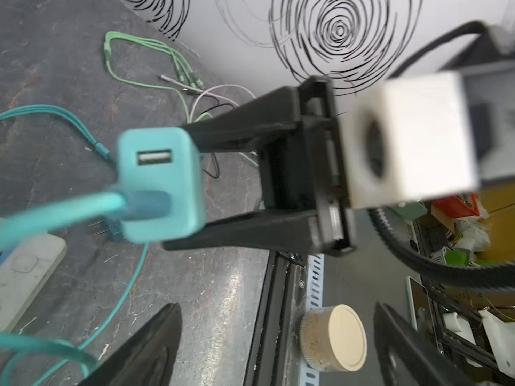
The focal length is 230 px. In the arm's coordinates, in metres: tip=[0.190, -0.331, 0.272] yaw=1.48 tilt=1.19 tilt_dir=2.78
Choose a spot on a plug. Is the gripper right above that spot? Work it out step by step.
Plug: pixel (159, 185)
Going straight down, the gripper lands at: (148, 351)
Error right in the picture ≈ -0.055 m (as if seen from straight overhead; perspective puts the point's pixel right of the landing spot)
Error up in the picture ≈ 0.034 m
Picture right, in the arm's axes = (cos(yaw), sin(yaw)) = (cos(1.48), sin(1.48)) = (0.091, 0.996)
Picture up, in the arm's axes = (-sin(yaw), cos(yaw)) = (-0.996, 0.091)
Move = error right × picture right + error up × picture up = -0.055 × (0.091, 0.996) + 0.034 × (-0.996, 0.091) = (-0.039, -0.052) m
Target = tip + move = (0.190, -0.331) + (-0.039, -0.052) = (0.151, -0.383) m
Length of the move = √((-0.039)² + (-0.052)²) = 0.065 m
Lined up (within 0.02 m)? 0.065 ≥ 0.02, so no
